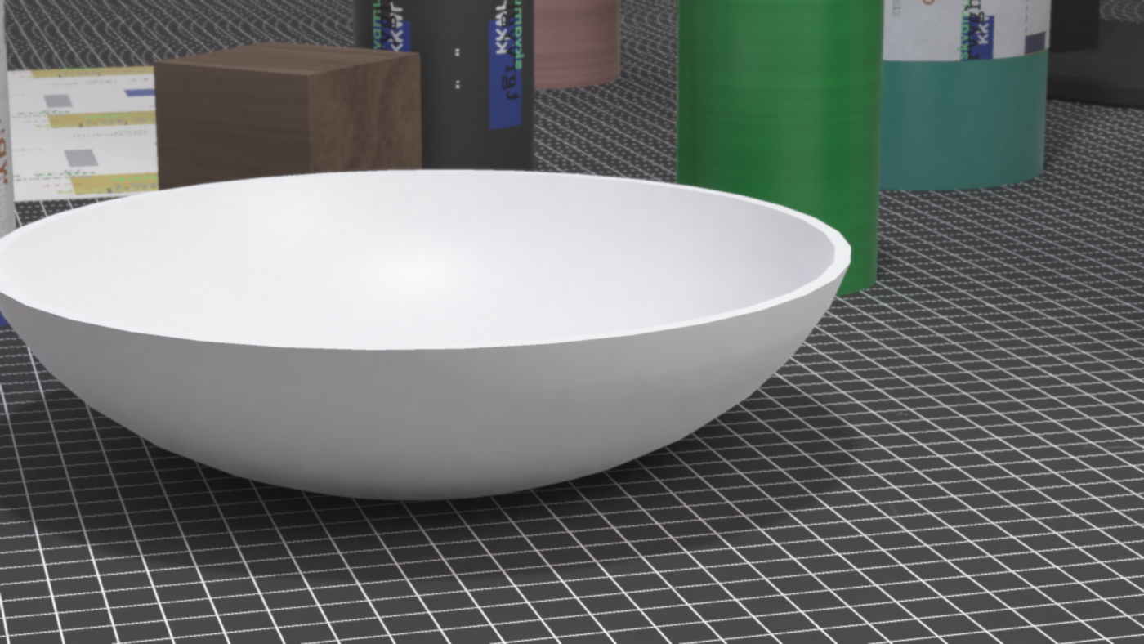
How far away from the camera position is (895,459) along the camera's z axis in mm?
482

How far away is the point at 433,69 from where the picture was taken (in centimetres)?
69.9

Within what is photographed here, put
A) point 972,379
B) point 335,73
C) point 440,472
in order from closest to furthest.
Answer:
point 440,472 < point 972,379 < point 335,73

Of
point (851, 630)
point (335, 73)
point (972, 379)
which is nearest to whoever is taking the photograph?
point (851, 630)

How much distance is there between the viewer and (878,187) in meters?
0.63

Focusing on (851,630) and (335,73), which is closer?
(851,630)

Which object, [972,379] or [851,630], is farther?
[972,379]

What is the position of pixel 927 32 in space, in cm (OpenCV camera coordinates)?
(10.8, -8.8, 75.0)

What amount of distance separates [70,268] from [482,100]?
219 millimetres

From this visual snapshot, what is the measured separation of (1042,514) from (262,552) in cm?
14.1

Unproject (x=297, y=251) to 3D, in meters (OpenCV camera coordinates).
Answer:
(-0.061, -0.016, 0.550)

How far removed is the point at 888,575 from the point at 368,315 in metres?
0.17

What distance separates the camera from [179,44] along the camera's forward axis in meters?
1.11

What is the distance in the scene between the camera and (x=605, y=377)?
1.360ft

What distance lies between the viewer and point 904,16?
0.75 metres

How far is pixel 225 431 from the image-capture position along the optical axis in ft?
1.39

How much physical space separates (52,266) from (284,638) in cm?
14.2

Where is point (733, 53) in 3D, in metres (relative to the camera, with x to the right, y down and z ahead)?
(0.040, -0.066, 0.606)

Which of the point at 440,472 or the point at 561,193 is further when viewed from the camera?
the point at 561,193

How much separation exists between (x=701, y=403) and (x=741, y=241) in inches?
3.68

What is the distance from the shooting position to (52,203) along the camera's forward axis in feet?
2.44

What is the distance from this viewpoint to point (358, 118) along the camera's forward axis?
2.164ft

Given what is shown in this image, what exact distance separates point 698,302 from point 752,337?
0.305 ft
